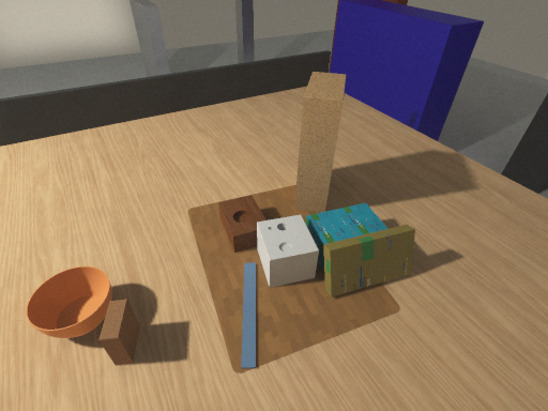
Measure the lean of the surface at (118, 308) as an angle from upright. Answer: 89°
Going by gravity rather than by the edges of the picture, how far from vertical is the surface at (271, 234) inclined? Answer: 89°
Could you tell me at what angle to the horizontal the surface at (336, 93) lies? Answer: 0°
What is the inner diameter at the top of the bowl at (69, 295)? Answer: 104mm
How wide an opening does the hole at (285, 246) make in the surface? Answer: 21mm
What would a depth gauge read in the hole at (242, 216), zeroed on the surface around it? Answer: 10mm
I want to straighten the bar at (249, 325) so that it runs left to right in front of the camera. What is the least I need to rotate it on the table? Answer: 87°
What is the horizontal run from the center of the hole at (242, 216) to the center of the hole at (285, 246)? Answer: 129mm
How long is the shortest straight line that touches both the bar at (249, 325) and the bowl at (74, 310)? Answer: 196mm
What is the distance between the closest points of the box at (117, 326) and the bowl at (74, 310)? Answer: 17mm
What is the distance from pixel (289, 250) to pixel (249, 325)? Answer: 128mm
